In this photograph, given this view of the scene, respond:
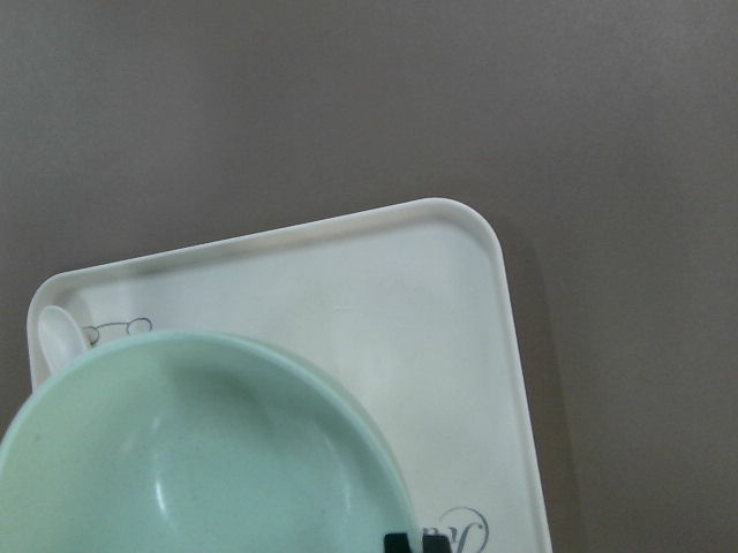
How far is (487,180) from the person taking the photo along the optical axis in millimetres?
274

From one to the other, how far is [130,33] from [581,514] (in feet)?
1.266

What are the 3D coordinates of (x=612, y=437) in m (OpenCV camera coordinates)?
(0.115, 0.077, 0.252)

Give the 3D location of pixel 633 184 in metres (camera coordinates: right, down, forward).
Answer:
(0.125, -0.043, 0.253)

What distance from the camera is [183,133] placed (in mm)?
332

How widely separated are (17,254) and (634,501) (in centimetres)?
40.6

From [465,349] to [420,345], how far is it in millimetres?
24

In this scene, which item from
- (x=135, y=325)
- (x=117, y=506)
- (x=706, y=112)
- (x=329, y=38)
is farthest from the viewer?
(x=135, y=325)

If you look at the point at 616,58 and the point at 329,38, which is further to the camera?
the point at 329,38

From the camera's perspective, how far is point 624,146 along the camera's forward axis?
25.5 centimetres

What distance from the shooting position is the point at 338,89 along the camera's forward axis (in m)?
0.301

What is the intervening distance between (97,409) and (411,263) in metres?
0.160

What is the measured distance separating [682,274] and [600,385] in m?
0.063

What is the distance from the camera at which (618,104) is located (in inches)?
10.08

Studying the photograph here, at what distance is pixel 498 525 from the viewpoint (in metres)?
0.264

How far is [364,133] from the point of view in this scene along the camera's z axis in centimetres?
29.5

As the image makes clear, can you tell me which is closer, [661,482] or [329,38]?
[661,482]

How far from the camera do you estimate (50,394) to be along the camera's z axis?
0.620 ft

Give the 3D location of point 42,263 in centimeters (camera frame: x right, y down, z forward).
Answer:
(-22.4, -0.8, 36.3)

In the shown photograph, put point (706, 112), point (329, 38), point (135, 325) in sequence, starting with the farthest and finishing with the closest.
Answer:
point (135, 325) > point (329, 38) > point (706, 112)

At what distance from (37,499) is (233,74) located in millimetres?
244

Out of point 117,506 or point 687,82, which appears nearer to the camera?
point 117,506

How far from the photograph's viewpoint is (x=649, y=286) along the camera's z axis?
0.249 metres
